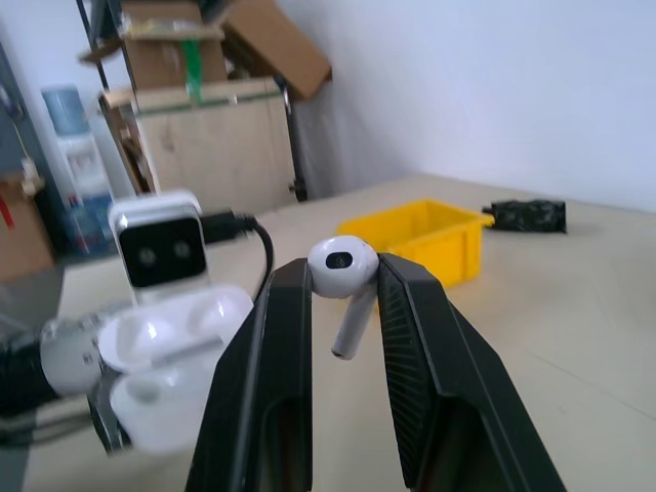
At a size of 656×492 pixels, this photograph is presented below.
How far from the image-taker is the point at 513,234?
2.032 feet

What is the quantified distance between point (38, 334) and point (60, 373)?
3.5 cm

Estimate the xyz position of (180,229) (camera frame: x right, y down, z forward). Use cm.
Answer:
(-7.1, -0.8, 20.5)

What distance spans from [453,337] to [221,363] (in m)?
0.038

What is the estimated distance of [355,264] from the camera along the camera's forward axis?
3.85 inches

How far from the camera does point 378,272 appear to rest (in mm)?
99

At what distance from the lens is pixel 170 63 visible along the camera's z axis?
1054mm

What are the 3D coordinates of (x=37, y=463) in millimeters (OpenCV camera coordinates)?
(-225, 175, 319)

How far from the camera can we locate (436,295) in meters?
0.074

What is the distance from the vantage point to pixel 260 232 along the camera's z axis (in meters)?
0.262

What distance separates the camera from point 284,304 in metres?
0.072

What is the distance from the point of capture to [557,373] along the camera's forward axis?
0.342m

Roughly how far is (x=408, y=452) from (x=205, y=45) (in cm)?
119.7

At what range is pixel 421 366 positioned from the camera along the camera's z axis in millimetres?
62

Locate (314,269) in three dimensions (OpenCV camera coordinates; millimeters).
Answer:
(-2, 6, 100)

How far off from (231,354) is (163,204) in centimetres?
16.4
